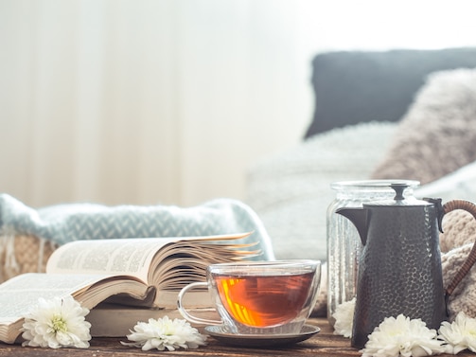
Question: depth of the dark metal teapot
Don't use digits.
Answer: One hundred nineteen centimetres.

Question: Tell me the distance from the camera to the glass jar at column 349, row 235. Don't use digits.
Answer: One hundred thirty-four centimetres.

Question: Could you estimate how far the glass saucer is from the camera? Don't use digits.
Answer: One hundred twenty centimetres.

Question: Which of the point at column 43, row 230 and the point at column 277, row 294 is the camera farther from?
Answer: The point at column 43, row 230.

